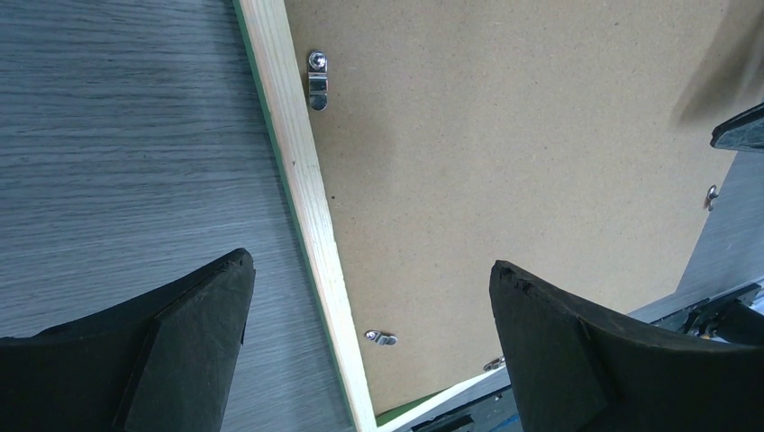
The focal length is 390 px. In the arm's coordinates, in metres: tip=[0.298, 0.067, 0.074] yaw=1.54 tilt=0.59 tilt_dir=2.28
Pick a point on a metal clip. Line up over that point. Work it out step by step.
Metal clip: at (316, 58)
Where the gripper would land: (329, 211)
Gap right in the image ~ 0.000 m
Gap up in the image ~ 0.069 m
Image right, in the arm's axes = (cos(yaw), sin(yaw)) = (cos(1.54), sin(1.54)) = (0.031, 1.000)
Image up, in the arm's axes = (-sin(yaw), cos(yaw)) = (-1.000, 0.031)
Move = gap right * image right + gap up * image up = 0.000 * (0.031, 1.000) + 0.069 * (-1.000, 0.031) = (-0.069, 0.002) m
New position = tip + move = (0.298, 0.067) + (-0.069, 0.002) = (0.229, 0.069) m
Length of the move = sqrt((-0.069)**2 + 0.002**2) = 0.069 m
Already lined up (within 0.02 m)? 0.069 >= 0.02, so no
